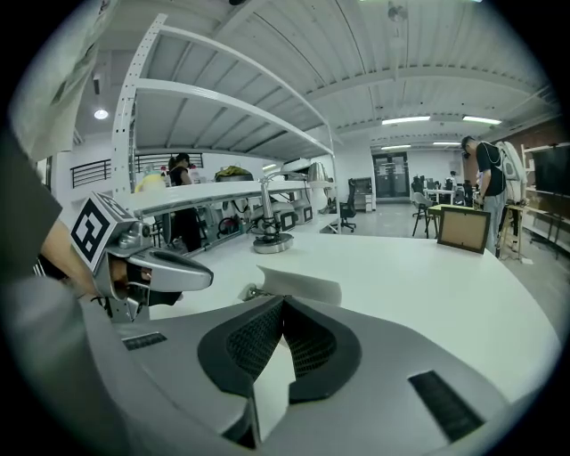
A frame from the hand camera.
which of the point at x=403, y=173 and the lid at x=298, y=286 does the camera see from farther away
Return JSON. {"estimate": "point at x=403, y=173"}
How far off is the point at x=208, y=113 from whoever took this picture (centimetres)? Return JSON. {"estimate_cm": 50.9}
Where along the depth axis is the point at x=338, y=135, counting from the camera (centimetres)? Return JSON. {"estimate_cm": 364.7}
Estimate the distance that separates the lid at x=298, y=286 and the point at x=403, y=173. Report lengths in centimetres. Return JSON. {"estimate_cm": 578.9}
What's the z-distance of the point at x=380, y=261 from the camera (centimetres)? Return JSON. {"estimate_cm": 28.5}
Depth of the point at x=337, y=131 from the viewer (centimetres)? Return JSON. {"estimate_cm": 342.4}
